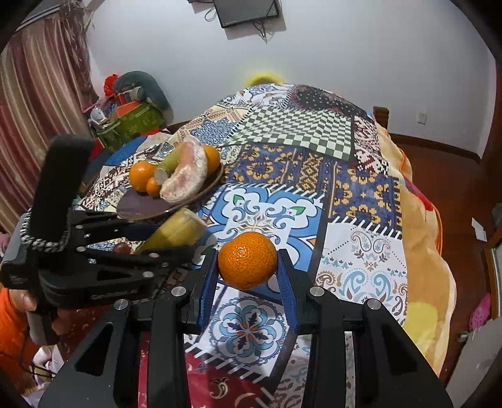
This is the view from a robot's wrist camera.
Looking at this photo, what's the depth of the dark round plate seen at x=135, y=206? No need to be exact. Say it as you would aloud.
thirty centimetres
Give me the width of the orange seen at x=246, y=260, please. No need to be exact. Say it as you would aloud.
three centimetres
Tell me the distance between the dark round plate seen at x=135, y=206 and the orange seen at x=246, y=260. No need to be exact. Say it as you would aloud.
twenty-eight centimetres
